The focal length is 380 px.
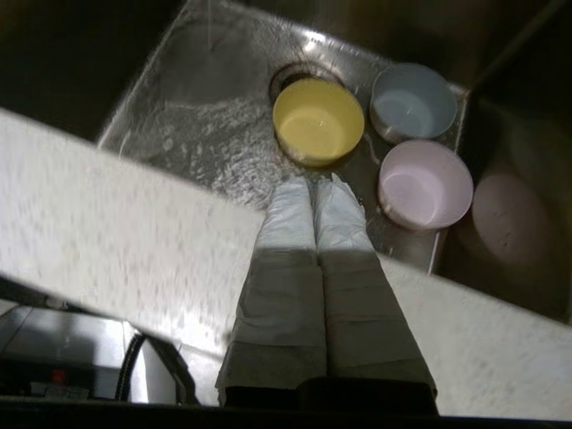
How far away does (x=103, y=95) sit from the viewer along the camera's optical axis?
0.468 m

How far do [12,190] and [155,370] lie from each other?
57.8cm

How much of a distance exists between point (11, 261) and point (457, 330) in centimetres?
26.8

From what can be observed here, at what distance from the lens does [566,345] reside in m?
0.251

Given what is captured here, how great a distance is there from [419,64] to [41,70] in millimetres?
485

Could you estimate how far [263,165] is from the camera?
49.3cm

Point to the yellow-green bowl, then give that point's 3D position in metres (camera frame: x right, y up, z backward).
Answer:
(319, 121), at (0.040, 0.119, -0.497)

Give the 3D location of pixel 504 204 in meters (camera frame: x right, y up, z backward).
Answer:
(0.211, 0.010, -0.385)

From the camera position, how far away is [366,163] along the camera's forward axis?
0.506 m

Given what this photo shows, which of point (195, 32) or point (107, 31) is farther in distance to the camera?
point (195, 32)

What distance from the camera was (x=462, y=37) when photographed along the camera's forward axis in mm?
517

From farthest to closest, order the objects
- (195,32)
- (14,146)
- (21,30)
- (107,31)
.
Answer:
(195,32) → (107,31) → (21,30) → (14,146)

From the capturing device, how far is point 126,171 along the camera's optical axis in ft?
0.785

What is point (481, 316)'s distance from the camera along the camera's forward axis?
247mm

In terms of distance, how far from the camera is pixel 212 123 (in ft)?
1.660

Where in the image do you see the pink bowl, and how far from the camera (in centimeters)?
[425,184], 46.9 centimeters

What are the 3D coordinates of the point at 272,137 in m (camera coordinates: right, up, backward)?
(-0.019, 0.100, -0.511)

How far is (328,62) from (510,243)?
36.1cm

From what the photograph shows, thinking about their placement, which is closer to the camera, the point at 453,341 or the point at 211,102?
the point at 453,341
